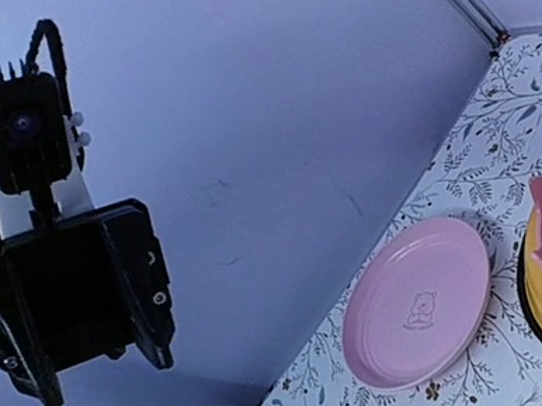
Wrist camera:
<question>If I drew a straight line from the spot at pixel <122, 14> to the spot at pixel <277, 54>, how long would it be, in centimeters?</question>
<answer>20.6 cm</answer>
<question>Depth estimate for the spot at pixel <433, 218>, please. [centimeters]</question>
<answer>51.6 cm</answer>
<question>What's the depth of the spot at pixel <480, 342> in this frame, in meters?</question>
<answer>0.395 m</answer>
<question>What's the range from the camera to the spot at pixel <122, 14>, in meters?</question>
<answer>0.548 m</answer>
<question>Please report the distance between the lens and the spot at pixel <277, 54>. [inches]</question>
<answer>24.1 in</answer>
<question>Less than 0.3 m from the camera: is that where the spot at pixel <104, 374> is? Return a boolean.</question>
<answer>false</answer>
